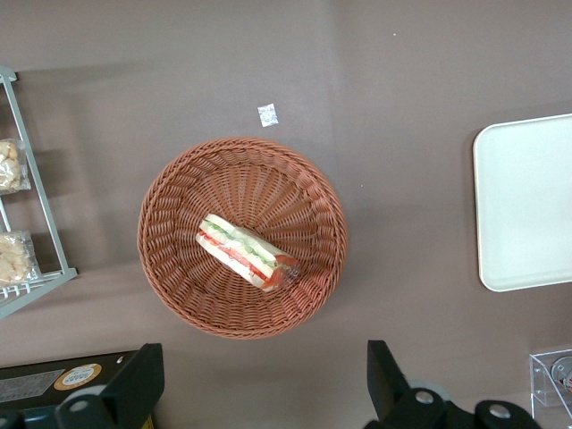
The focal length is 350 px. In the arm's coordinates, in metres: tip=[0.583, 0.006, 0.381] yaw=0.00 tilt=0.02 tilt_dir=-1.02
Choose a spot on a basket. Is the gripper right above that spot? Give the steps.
Basket: at (178, 268)
Where the gripper would land: (276, 210)
Gap right in the picture ≈ -0.154 m
Gap up in the picture ≈ -0.087 m
Picture right, in the arm's axes = (cos(yaw), sin(yaw)) = (cos(0.00), sin(0.00)) = (1.000, 0.000)
Picture up, in the arm's axes = (-sin(yaw), cos(yaw)) = (0.000, 1.000)
Move = gap right × picture right + gap up × picture up = -0.154 × (1.000, 0.000) + (-0.087) × (0.000, 1.000) = (-0.154, -0.087) m
New position = tip + move = (0.583, 0.006) + (-0.154, -0.087) = (0.429, -0.081) m
Distance to move = √((-0.154)² + (-0.087)²) = 0.177 m
Lined up (within 0.02 m)? 0.177 ≥ 0.02, so no
